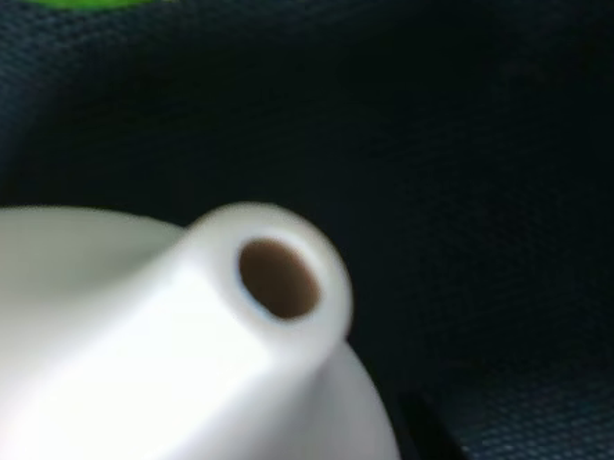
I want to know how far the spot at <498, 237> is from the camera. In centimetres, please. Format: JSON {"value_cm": 13.2}
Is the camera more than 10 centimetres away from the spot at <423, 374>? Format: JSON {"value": true}
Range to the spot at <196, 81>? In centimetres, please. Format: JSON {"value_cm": 12.5}
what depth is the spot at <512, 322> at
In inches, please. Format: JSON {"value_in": 5.3}
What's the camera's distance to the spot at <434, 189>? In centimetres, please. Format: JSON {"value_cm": 13.0}
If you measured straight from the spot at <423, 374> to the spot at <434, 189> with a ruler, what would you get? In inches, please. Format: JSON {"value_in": 1.2}
